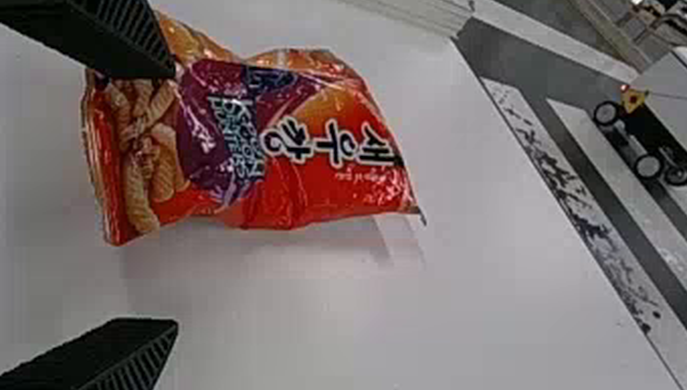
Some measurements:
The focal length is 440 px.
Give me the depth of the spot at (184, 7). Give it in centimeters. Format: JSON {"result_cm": 37.6}
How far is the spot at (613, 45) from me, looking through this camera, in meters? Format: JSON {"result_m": 5.917}
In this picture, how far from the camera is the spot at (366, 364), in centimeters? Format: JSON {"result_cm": 25.7}
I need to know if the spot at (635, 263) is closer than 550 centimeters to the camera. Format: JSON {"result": true}
